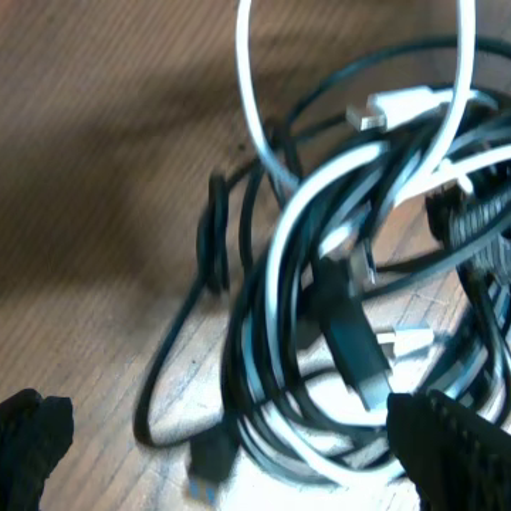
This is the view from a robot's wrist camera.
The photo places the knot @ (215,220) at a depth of 237 millimetres.
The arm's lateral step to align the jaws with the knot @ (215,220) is 8 millimetres left.
